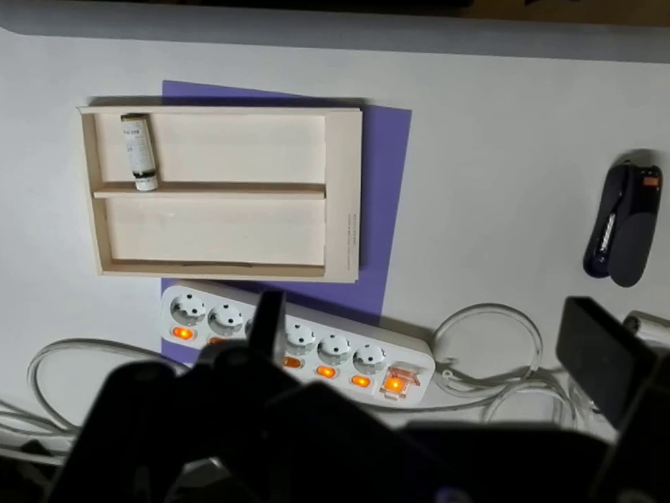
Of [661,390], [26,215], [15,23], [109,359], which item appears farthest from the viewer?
[109,359]

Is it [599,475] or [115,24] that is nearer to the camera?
[599,475]

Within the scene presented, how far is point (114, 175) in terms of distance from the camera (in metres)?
0.54

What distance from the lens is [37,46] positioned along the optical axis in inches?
19.59

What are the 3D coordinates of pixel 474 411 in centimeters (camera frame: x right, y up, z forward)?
(17.4, -20.0, 64.2)

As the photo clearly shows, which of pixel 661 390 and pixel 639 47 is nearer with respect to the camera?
pixel 661 390

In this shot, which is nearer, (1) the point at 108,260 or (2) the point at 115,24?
(2) the point at 115,24

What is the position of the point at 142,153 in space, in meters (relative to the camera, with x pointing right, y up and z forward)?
(-0.192, 0.098, 0.509)

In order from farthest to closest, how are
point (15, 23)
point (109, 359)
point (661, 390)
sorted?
point (109, 359) > point (15, 23) > point (661, 390)

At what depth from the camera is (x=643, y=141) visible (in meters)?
0.53

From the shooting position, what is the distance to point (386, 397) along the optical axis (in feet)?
1.95

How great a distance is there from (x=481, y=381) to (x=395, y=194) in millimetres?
262

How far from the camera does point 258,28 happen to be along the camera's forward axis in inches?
19.34

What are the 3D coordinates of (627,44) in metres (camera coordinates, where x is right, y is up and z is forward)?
(0.283, 0.200, 0.500)

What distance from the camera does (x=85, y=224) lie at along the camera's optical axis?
564 mm

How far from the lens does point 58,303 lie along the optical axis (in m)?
0.59

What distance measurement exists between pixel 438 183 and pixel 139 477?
500 millimetres

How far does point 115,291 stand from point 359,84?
0.36 metres

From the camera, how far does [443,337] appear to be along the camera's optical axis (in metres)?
0.61

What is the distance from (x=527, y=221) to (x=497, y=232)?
34 mm

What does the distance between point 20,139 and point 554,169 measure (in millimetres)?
559

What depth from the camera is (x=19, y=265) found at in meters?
0.58

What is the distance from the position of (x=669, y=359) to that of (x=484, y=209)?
45.2 cm
